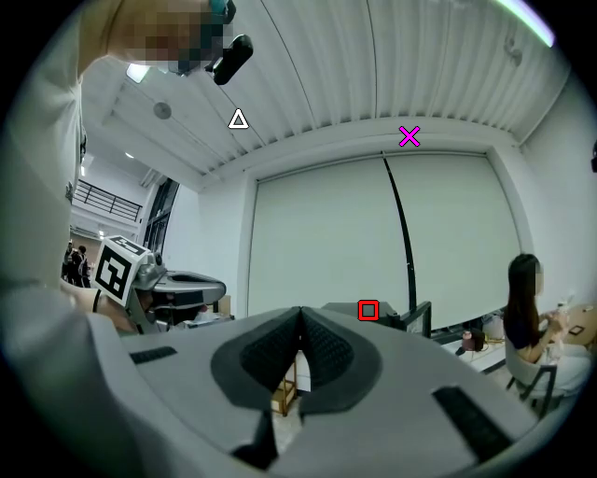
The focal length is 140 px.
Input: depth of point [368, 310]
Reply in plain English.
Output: The camera is 2.0 ft from point [368, 310].
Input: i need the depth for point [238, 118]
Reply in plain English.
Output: Close to 4.5 ft.
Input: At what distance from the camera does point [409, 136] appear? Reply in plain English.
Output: That's 3.9 ft.
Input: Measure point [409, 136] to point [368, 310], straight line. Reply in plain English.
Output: It comes to 6.3 ft.
